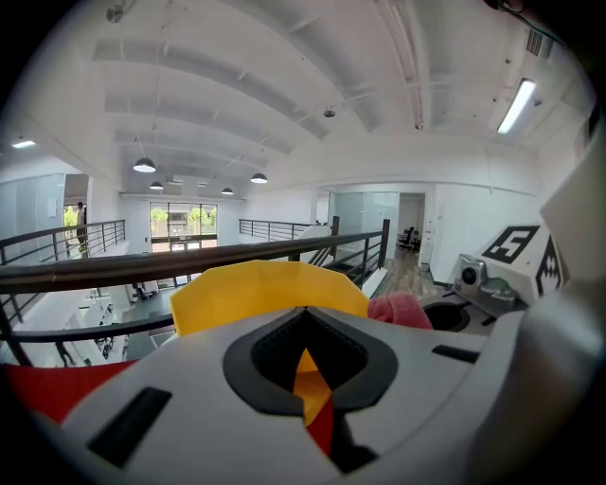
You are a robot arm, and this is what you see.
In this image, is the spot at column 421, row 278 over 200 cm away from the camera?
yes
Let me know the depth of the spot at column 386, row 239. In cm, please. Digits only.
293
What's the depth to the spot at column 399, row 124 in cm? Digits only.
246
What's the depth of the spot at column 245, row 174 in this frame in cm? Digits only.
525
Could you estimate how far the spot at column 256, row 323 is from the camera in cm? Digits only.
6
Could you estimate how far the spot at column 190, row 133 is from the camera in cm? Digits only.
249
